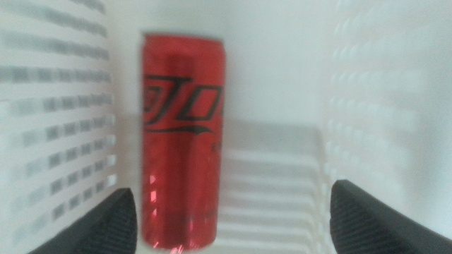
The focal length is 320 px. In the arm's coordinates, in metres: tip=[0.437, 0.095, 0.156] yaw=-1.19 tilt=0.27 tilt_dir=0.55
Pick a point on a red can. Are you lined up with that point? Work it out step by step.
Red can: at (182, 58)
Spot straight below the gripper: (239, 153)
Gap right in the image ≈ -0.030 m
Gap up in the image ≈ 0.065 m
Image right, in the arm's axes = (cos(yaw), sin(yaw)) = (cos(-1.19), sin(-1.19)) = (0.372, -0.928)
Image up, in the arm's axes = (-sin(yaw), cos(yaw)) = (0.928, 0.372)
Move = gap right * image right + gap up * image up = -0.030 * (0.372, -0.928) + 0.065 * (0.928, 0.372) = (0.049, 0.052) m
New position = tip + move = (0.437, 0.095) + (0.049, 0.052) = (0.486, 0.147) m
Length of the move = sqrt(0.049^2 + 0.052^2) = 0.071 m
Lined up (within 0.02 m)? 0.071 >= 0.02, so no
